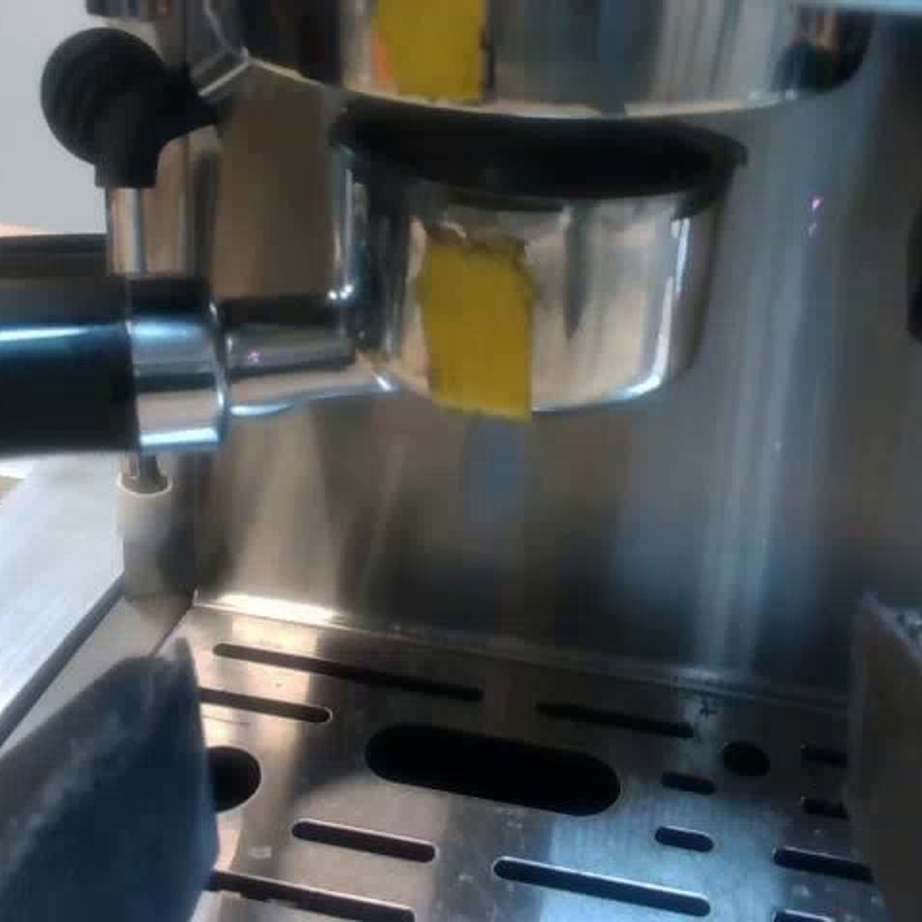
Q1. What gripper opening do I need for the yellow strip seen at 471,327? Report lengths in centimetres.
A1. 1.6 centimetres

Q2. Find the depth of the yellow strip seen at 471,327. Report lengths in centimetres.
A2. 16.4 centimetres

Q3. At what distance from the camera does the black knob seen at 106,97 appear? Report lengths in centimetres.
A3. 23.2 centimetres

